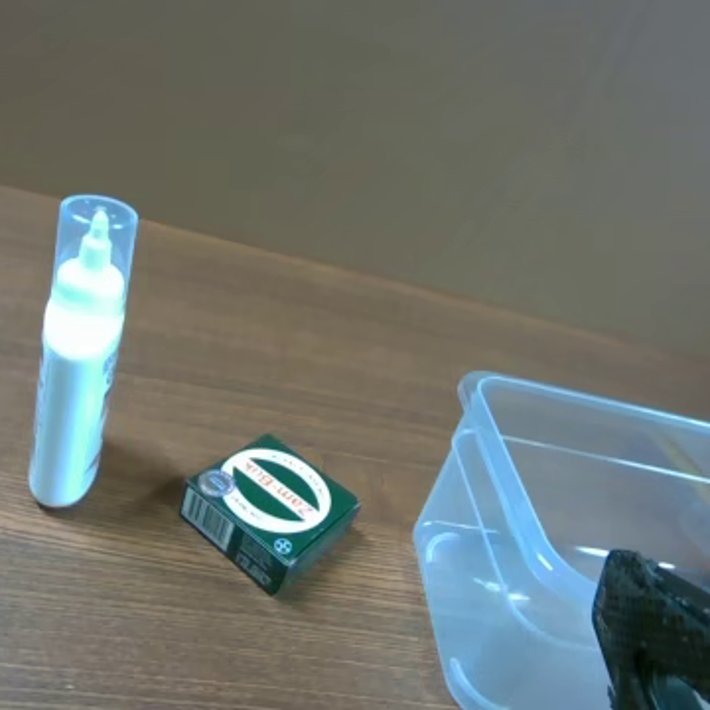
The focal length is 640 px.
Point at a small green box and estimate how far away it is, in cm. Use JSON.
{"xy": [267, 505], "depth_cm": 29.9}
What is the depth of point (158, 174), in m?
0.572
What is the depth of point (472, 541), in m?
0.281
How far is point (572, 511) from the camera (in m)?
0.357
